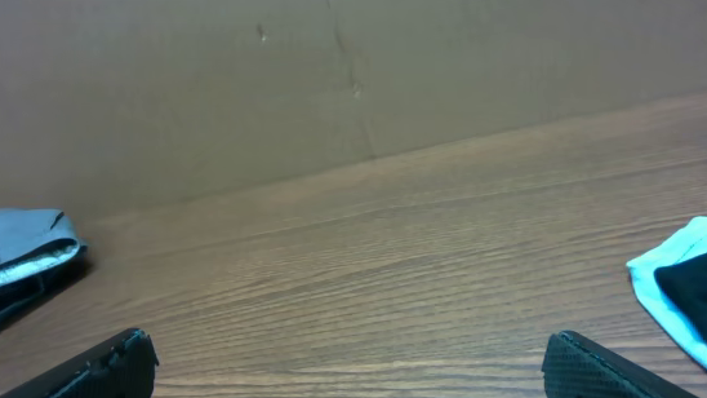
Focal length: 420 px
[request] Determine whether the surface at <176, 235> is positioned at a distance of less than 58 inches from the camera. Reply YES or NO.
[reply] YES.
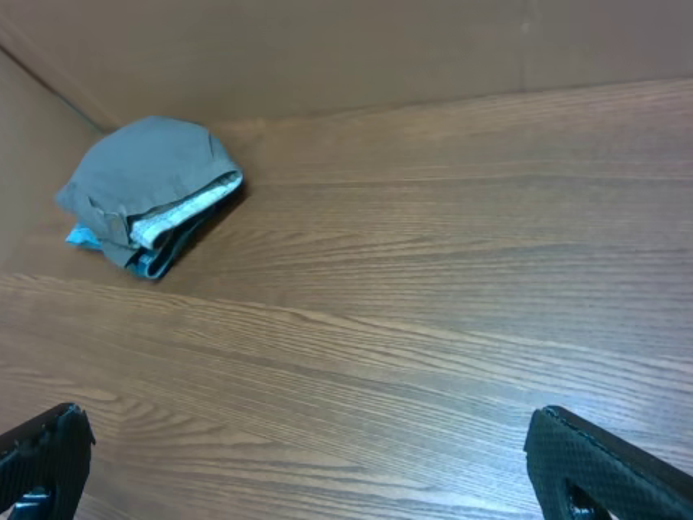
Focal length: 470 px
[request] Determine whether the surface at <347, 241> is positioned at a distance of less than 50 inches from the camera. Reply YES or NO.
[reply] YES.
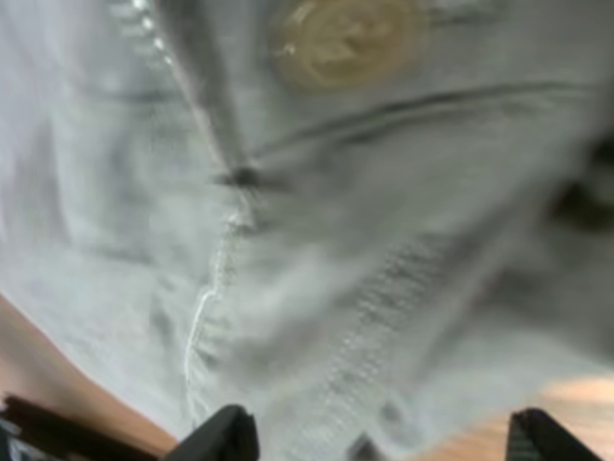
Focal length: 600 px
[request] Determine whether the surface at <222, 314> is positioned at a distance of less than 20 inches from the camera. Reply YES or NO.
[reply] YES.
